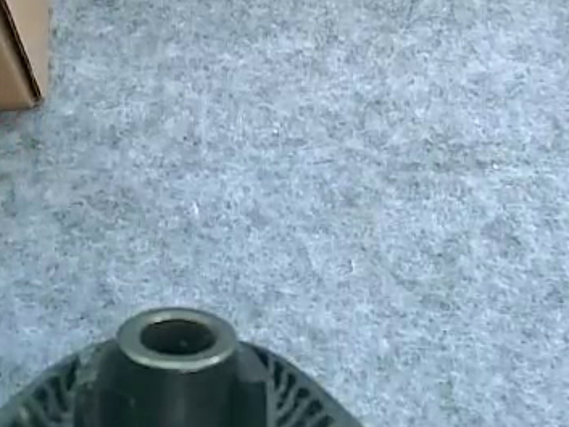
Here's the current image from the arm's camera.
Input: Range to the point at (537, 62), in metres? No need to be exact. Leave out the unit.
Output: 0.22
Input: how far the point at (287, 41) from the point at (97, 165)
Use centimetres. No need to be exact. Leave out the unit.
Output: 7
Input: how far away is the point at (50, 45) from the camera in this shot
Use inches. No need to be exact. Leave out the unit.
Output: 9
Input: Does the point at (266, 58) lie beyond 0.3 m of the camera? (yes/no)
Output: no
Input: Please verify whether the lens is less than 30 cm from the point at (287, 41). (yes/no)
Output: yes
